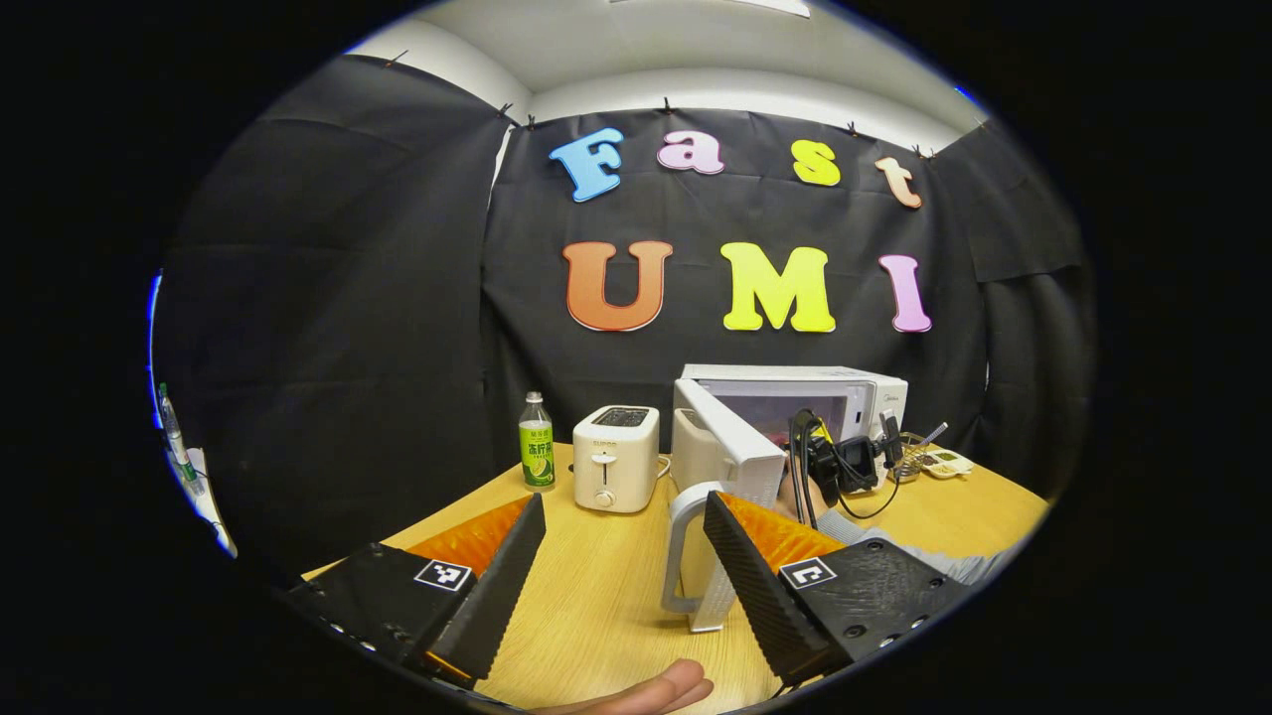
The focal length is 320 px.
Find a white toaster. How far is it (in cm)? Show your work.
Position in the image: (616, 433)
Endpoints: (573, 458), (657, 458)
Apparent span = 657 − 573 = 84 px
Physical span ≈ 12.7 cm
Distance = focal length × physical span ÷ apparent span = 320 × 12.7 ÷ 84 = 48.4 cm
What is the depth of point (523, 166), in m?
0.92
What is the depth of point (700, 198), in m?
0.87
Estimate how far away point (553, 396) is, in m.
0.91
